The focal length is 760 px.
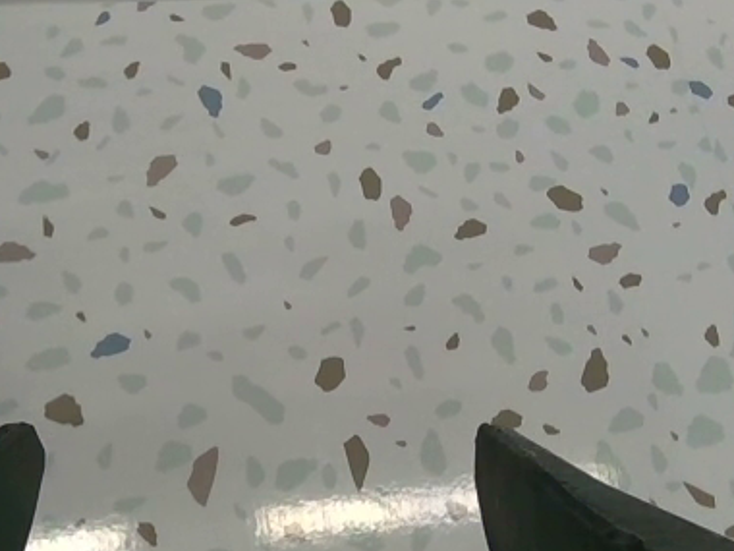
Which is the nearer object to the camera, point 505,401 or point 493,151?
point 505,401

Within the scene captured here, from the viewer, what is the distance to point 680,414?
0.40 meters

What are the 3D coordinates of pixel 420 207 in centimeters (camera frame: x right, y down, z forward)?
(2.8, -3.7, 42.4)

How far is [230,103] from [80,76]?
87 millimetres

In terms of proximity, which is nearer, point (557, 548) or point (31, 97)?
point (557, 548)

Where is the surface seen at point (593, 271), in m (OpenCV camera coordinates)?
(0.124, -0.002, 0.428)

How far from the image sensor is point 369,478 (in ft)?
1.18

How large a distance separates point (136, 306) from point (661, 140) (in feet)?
1.06

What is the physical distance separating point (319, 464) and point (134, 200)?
6.67 inches

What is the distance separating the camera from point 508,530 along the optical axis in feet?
0.41

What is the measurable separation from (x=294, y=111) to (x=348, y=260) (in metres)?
0.10

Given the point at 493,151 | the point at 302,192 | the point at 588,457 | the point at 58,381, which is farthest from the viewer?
the point at 493,151

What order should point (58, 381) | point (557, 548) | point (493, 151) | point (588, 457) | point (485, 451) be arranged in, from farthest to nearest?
point (493, 151)
point (588, 457)
point (58, 381)
point (485, 451)
point (557, 548)

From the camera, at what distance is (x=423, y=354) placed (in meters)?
0.39

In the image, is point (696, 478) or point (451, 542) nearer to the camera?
point (451, 542)

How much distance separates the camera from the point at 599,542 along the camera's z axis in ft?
0.30

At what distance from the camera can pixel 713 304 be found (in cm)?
43.3

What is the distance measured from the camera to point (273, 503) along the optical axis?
1.134 feet

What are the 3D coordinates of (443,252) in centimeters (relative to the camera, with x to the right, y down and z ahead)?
(4.0, -1.2, 41.5)

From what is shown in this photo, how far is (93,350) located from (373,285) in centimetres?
14.7

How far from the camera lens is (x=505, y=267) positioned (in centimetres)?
41.9

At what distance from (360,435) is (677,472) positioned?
163 millimetres

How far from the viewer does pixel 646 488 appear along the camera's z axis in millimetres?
383
